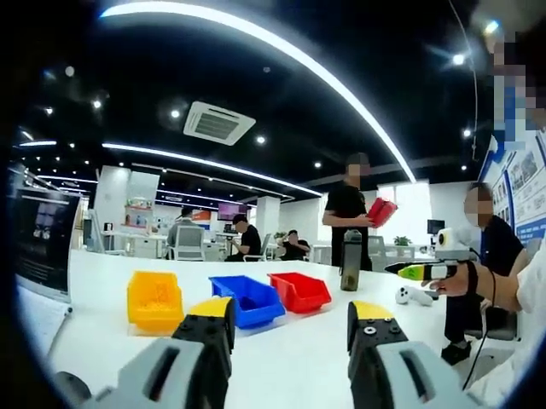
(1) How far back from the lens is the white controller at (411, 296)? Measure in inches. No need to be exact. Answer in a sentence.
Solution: The range from the camera to the white controller at (411, 296) is 17 inches.
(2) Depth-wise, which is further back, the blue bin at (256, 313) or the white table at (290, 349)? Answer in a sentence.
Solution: Of the two, the blue bin at (256, 313) and the white table at (290, 349), the farther is the blue bin.
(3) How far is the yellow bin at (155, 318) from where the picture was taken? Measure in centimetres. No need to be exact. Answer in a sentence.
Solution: The estimated depth of the yellow bin at (155, 318) from the camera is 23 centimetres.
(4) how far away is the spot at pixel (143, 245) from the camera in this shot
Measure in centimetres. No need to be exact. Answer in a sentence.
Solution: In camera coordinates, the spot at pixel (143, 245) has a depth of 230 centimetres.
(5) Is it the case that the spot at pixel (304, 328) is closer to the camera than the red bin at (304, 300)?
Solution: yes
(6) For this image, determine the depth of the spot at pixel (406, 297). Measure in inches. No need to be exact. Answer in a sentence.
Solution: The spot at pixel (406, 297) lies at roughly 17 inches from the camera.
